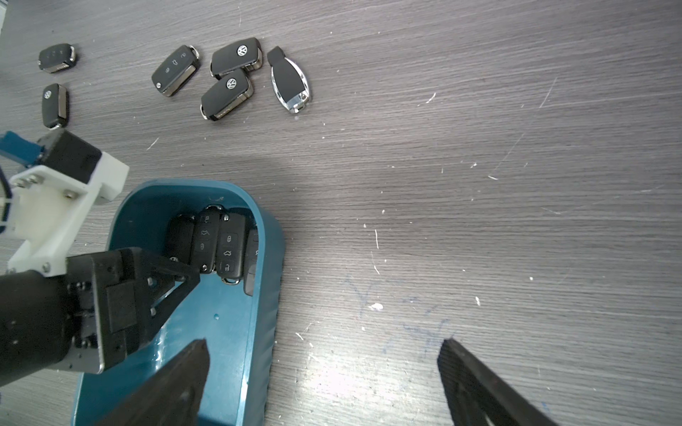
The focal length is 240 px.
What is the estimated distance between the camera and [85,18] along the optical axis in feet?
1.348

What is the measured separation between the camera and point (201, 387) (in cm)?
8.9

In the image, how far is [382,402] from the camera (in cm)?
20.4

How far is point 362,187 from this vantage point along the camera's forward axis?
23.5 centimetres

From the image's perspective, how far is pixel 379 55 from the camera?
250 millimetres

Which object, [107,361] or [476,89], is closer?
[107,361]

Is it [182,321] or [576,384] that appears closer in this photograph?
[576,384]

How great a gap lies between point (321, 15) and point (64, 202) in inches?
11.44

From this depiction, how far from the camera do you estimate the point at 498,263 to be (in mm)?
195

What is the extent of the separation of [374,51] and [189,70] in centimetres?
23.6

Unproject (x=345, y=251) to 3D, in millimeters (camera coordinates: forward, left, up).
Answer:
(231, -13, -33)

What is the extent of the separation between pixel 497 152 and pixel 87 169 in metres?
0.317

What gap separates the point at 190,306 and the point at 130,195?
0.123m

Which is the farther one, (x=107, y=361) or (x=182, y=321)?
(x=182, y=321)

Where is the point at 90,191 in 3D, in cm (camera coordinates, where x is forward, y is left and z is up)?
(16.6, 16.8, 1.5)

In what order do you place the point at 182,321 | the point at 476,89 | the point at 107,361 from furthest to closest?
1. the point at 182,321
2. the point at 476,89
3. the point at 107,361

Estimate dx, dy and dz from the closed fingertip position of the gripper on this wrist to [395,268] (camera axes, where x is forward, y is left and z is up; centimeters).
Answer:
(12.1, -5.8, 0.5)

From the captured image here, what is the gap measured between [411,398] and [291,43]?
1.184ft

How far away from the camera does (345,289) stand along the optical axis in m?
0.226

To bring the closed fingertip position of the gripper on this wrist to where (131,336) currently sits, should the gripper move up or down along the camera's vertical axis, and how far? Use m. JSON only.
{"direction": "down", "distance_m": 0.023}

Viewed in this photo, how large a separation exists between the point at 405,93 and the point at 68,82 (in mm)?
544

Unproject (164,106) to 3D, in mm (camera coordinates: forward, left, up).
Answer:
(327, 228, 138)

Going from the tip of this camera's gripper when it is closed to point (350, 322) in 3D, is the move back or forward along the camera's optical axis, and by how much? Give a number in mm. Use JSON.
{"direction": "forward", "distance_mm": 125}

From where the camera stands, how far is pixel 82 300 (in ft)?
0.486

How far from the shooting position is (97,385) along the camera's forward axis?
214 millimetres

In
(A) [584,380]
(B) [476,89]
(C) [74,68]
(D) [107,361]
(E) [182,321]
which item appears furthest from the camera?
(C) [74,68]

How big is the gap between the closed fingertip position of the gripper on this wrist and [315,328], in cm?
14.3
